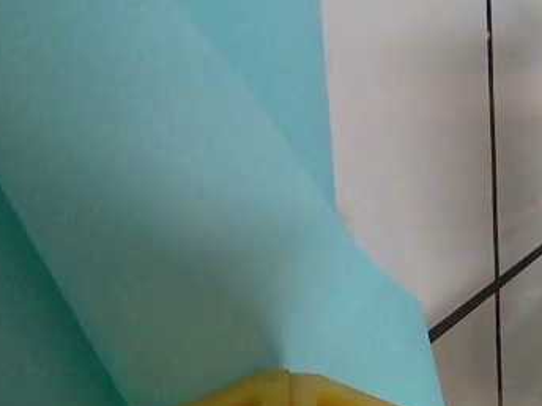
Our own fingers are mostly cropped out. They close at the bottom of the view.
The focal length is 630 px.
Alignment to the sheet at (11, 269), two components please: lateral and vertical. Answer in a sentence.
The in-plane displacement between the gripper axis and the sheet at (11, 269) amounts to 33mm to the left and 30mm up.
